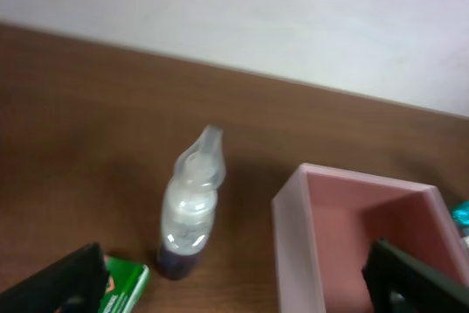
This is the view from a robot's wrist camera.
the soap bottle near x=199, y=172 lateral side relative to the gripper = left
Fingers up or down in cam image for the soap bar near x=129, y=274 = down
the soap bottle near x=199, y=172 along-axis offset from fingertips (meters) = 0.104
the soap bar near x=129, y=274 side relative to gripper (left/right) = left
TCP approach distance the soap bar near x=129, y=274 (meters) = 0.123
